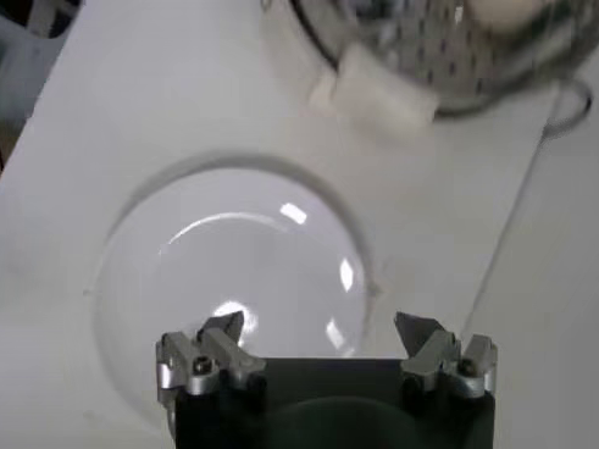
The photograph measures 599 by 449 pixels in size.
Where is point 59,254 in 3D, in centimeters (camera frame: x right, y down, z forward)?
(-26.1, 3.2, 43.3)

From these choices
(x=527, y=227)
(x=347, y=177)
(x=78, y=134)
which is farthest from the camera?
(x=527, y=227)

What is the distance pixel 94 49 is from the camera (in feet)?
1.424

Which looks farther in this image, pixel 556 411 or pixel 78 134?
pixel 556 411

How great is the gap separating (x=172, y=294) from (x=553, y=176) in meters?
0.544

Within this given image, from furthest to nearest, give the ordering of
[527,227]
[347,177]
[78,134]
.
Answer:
[527,227] → [347,177] → [78,134]

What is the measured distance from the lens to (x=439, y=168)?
20.98 inches

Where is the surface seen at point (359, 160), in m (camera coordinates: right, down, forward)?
(0.076, -0.081, 0.505)

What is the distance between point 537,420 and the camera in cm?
55.1

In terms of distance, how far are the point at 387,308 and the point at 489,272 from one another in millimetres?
162

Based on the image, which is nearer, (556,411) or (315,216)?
(315,216)

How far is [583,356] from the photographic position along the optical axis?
58.4cm

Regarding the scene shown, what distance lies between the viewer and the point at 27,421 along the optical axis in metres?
0.435

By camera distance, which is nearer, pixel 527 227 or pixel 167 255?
pixel 167 255

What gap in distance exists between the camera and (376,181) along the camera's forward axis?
512 millimetres

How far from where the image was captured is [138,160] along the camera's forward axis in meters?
0.447

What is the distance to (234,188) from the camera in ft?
1.501

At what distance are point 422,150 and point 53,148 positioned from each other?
438 millimetres

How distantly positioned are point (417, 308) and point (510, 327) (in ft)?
0.466

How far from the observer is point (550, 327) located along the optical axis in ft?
1.867

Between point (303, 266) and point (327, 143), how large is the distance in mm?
155

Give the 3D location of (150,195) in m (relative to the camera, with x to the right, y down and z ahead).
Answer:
(-0.163, -0.031, 0.437)

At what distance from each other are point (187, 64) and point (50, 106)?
15.2cm
